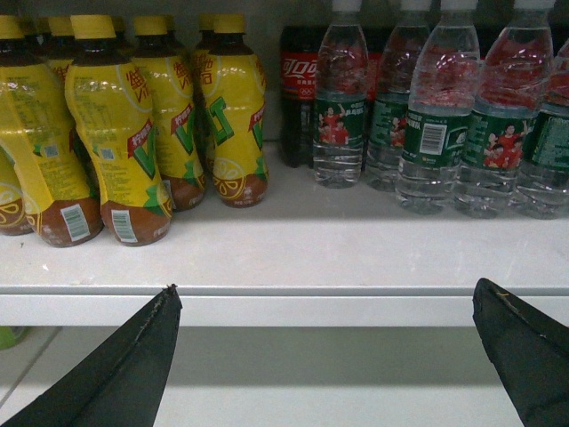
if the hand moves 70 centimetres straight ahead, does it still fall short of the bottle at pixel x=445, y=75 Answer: no
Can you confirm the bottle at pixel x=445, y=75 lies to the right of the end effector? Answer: yes
